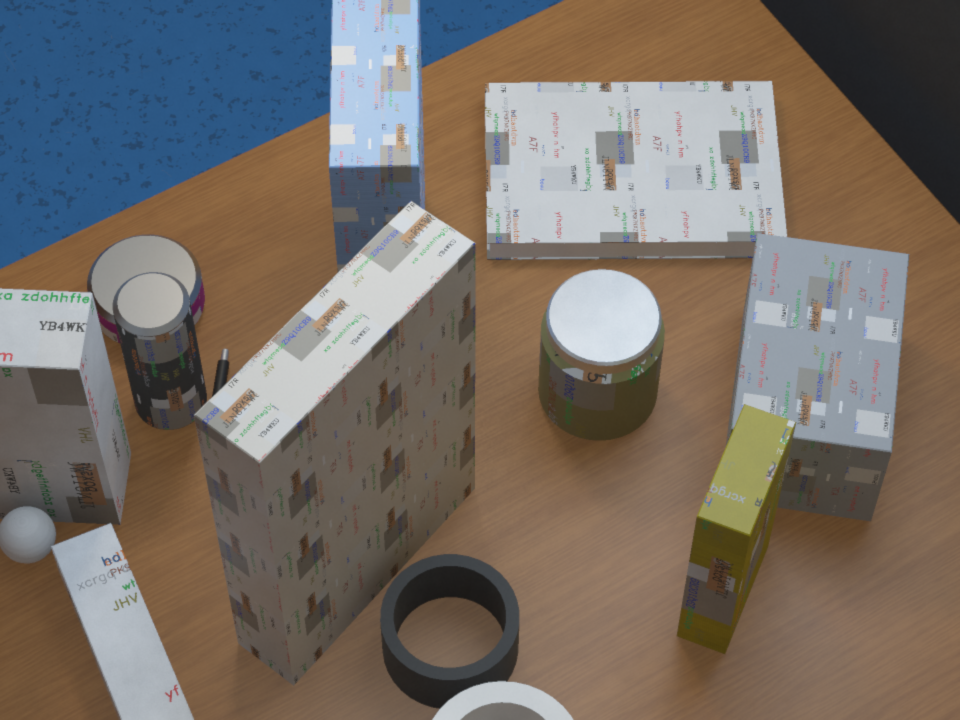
Question: Relative to the camera, is the point at x=391, y=523 farther off than the point at x=715, y=27?
Answer: no

Question: So how far away from us is the box at x=345, y=441 in this picture, in feet? Just the number.
Answer: 4.7

Question: Say whether the book at x=631, y=170 is located less than 3.6 ft from the camera that shot this.
Answer: no

